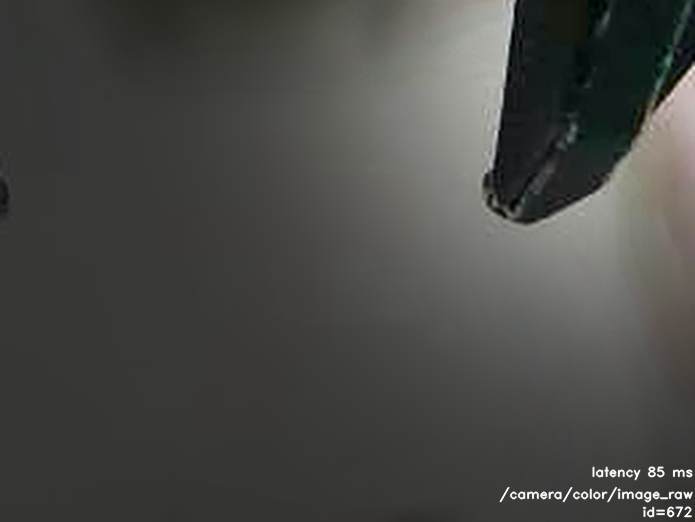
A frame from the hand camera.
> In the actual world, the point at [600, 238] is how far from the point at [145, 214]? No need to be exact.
14 cm
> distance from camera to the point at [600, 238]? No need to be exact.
34 cm
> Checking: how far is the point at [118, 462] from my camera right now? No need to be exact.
31 cm
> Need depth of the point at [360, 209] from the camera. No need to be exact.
31 cm
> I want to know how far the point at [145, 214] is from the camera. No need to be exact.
28 cm
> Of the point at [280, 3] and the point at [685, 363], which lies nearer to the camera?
the point at [280, 3]
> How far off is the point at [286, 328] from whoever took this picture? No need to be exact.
31 cm
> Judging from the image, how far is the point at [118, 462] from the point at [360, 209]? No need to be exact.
10 cm
